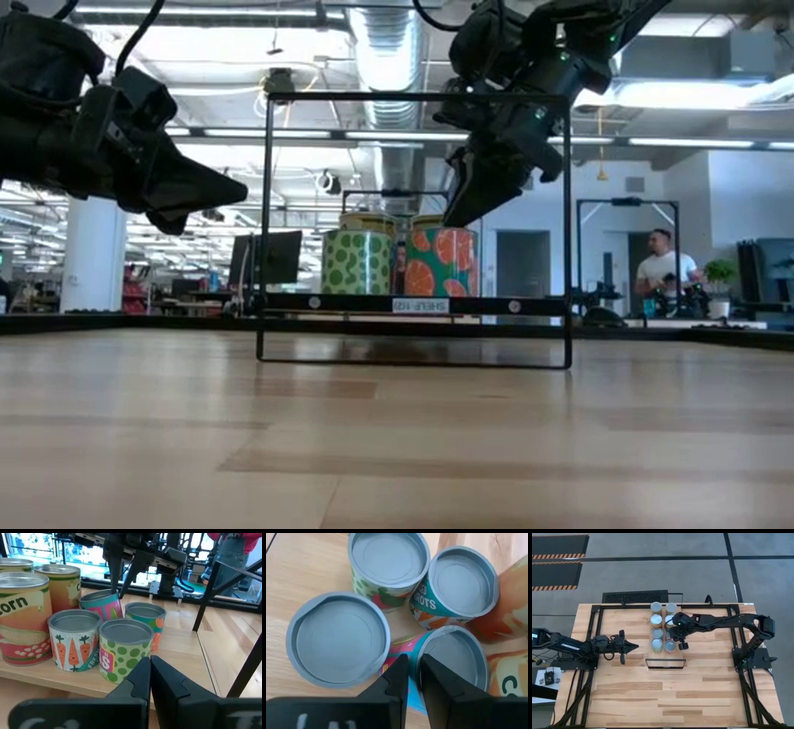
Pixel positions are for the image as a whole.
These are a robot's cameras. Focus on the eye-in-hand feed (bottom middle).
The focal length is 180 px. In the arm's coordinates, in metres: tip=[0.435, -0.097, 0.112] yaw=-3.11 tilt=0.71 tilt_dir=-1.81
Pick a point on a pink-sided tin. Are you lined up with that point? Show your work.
Pink-sided tin: pixel (453, 661)
Where the gripper would land if lowered vertically: (396, 670)
Offset right in the image ≈ 0.029 m
Offset up in the image ≈ 0.002 m
Image right, in the arm's axes = (cos(yaw), sin(yaw)) = (cos(-3.11), sin(-3.11)) = (-1.000, -0.032)
Image up, in the arm's axes = (-sin(yaw), cos(yaw)) = (0.032, -1.000)
Move = offset right × image right + offset up × image up = 0.029 × (-1.000, -0.032) + 0.002 × (0.032, -1.000) = (-0.029, -0.003) m
Target = tip + move = (0.435, -0.097) + (-0.029, -0.003) = (0.406, -0.100) m
Distance to move = √((-0.029)² + (-0.003)²) = 0.029 m
Lined up (within 0.02 m)? 0.029 ≥ 0.02, so no
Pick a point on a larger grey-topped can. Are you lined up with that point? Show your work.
Larger grey-topped can: pixel (337, 643)
Where the gripper would land if lowered vertically: (396, 670)
Offset right in the image ≈ -0.050 m
Offset up in the image ≈ 0.012 m
Image right, in the arm's axes = (cos(yaw), sin(yaw)) = (cos(-3.11), sin(-3.11)) = (-1.000, -0.032)
Image up, in the arm's axes = (-sin(yaw), cos(yaw)) = (0.032, -1.000)
Move = offset right × image right + offset up × image up = -0.050 × (-1.000, -0.032) + 0.012 × (0.032, -1.000) = (0.050, -0.010) m
Target = tip + move = (0.435, -0.097) + (0.050, -0.010) = (0.485, -0.107) m
Distance to move = √(0.050² + (-0.010)²) = 0.051 m
Lined up (within 0.02 m)? 0.051 ≥ 0.02, so no
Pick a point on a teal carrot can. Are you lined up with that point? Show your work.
Teal carrot can: pixel (462, 583)
Where the gripper would land if lowered vertically: (396, 670)
Offset right in the image ≈ 0.044 m
Offset up in the image ≈ 0.068 m
Image right, in the arm's axes = (cos(yaw), sin(yaw)) = (cos(-3.11), sin(-3.11)) = (-1.000, -0.032)
Image up, in the arm's axes = (-sin(yaw), cos(yaw)) = (0.032, -1.000)
Move = offset right × image right + offset up × image up = 0.044 × (-1.000, -0.032) + 0.068 × (0.032, -1.000) = (-0.042, -0.069) m
Target = tip + move = (0.435, -0.097) + (-0.042, -0.069) = (0.393, -0.166) m
Distance to move = √((-0.042)² + (-0.069)²) = 0.081 m
Lined up (within 0.02 m)? 0.081 ≥ 0.02, so no
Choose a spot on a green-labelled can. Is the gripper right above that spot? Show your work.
Green-labelled can: pixel (387, 559)
Where the gripper would land if lowered vertically: (396, 670)
Offset right in the image ≈ -0.019 m
Offset up in the image ≈ 0.080 m
Image right, in the arm's axes = (cos(yaw), sin(yaw)) = (cos(-3.11), sin(-3.11)) = (-1.000, -0.032)
Image up, in the arm's axes = (-sin(yaw), cos(yaw)) = (0.032, -1.000)
Move = offset right × image right + offset up × image up = -0.019 × (-1.000, -0.032) + 0.080 × (0.032, -1.000) = (0.022, -0.079) m
Target = tip + move = (0.435, -0.097) + (0.022, -0.079) = (0.457, -0.176) m
Distance to move = √(0.022² + (-0.079)²) = 0.082 m
Lined up (within 0.02 m)? 0.082 ≥ 0.02, so no
